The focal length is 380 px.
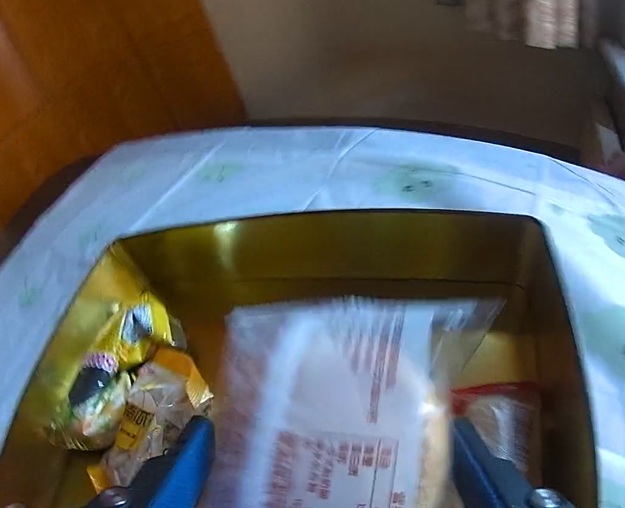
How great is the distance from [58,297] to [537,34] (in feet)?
3.11

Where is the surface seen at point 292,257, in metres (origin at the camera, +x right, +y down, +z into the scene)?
(-0.012, 0.002, 0.227)

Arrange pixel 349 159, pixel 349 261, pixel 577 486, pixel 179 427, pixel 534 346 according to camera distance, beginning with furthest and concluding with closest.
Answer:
pixel 349 159
pixel 349 261
pixel 534 346
pixel 179 427
pixel 577 486

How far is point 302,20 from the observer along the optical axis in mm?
1200

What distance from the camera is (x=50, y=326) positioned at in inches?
11.89

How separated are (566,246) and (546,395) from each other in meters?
0.11

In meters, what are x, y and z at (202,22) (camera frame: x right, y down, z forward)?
(-0.476, -1.029, 1.350)

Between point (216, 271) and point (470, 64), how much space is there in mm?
1114

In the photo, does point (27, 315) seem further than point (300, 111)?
No

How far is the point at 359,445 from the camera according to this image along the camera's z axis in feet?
0.27

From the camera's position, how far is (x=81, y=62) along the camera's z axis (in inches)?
38.84

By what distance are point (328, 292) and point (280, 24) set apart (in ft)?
4.58

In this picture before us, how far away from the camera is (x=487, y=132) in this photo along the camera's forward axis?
1131 millimetres

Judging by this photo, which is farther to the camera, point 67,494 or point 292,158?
point 292,158

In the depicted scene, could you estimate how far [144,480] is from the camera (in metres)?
0.07

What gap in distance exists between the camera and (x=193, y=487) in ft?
0.26

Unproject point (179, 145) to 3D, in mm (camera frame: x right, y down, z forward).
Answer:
(-189, -162, 499)

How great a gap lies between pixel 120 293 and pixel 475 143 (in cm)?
31.8

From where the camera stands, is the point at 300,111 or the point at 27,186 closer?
the point at 27,186

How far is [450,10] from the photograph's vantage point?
898 millimetres

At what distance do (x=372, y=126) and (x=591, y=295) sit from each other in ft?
4.38

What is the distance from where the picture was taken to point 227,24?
1362 mm

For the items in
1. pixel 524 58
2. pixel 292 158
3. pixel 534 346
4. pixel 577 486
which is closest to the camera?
pixel 577 486
